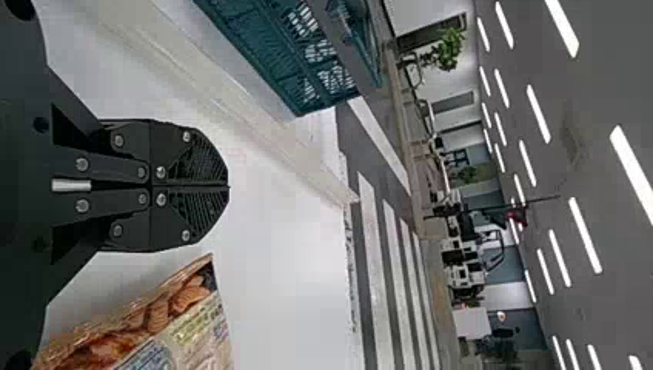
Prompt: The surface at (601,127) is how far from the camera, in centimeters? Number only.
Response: 406.9

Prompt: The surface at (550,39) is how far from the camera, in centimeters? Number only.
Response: 506.1

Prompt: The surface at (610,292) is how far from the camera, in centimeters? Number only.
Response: 503.9

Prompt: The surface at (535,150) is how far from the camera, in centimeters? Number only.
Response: 727.5

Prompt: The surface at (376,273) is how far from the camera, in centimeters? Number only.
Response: 342.7

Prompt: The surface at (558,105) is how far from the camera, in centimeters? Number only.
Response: 534.0

